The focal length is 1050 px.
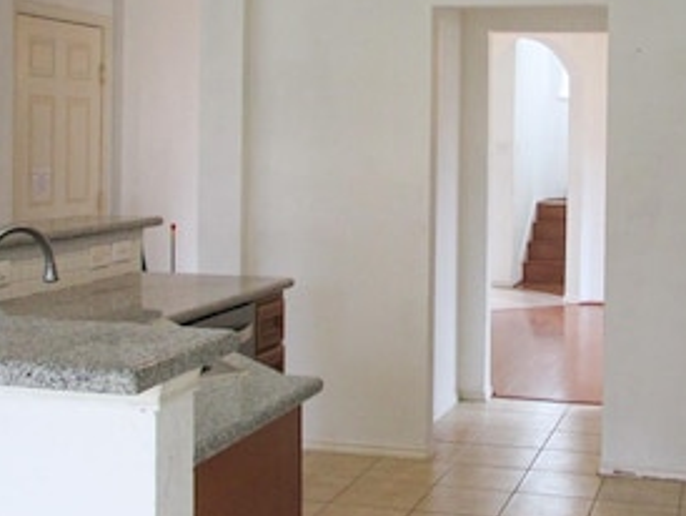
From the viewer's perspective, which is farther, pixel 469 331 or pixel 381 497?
pixel 469 331

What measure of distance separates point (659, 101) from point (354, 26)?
4.67 feet

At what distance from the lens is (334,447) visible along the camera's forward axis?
4.99 m

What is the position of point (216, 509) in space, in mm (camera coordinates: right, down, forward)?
(-214, 435, 1943)

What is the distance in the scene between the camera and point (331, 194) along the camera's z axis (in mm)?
4851

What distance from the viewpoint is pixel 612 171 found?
4374 mm

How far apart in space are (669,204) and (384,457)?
1.72 metres

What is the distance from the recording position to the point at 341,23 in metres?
4.74

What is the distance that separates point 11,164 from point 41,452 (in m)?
4.36

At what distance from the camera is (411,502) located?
169 inches

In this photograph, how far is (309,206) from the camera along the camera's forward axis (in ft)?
16.1

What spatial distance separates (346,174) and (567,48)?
510cm

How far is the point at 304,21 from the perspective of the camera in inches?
189

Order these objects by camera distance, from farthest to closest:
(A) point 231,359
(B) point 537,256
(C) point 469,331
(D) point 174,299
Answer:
(B) point 537,256
(C) point 469,331
(D) point 174,299
(A) point 231,359

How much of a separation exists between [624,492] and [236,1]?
108 inches

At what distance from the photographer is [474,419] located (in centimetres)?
548

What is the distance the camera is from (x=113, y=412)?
1444mm

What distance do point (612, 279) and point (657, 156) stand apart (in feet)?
1.85

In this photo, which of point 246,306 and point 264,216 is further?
point 264,216

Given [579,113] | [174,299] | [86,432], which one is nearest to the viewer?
[86,432]

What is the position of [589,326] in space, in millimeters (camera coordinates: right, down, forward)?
(1934, 539, 8129)

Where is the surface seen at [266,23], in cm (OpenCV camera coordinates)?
(-35, -109, 486)

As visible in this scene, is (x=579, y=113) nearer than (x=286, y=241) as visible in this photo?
No
